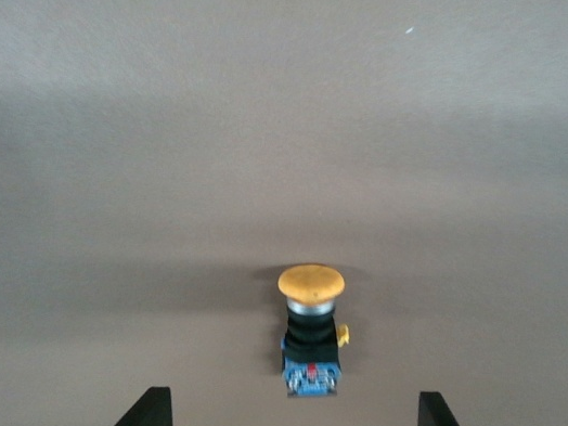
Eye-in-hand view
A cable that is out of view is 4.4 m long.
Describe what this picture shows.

A push-button switch with a yellow-orange mushroom-shaped cap, a black body and a blue base lies on a plain greyish surface, with two dark gripper tips at the bottom edge.

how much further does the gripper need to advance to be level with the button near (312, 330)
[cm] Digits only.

9

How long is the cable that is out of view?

The cable is 4.4 m long.

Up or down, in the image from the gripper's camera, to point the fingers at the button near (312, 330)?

up

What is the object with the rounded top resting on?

It is resting on a plain greyish surface.

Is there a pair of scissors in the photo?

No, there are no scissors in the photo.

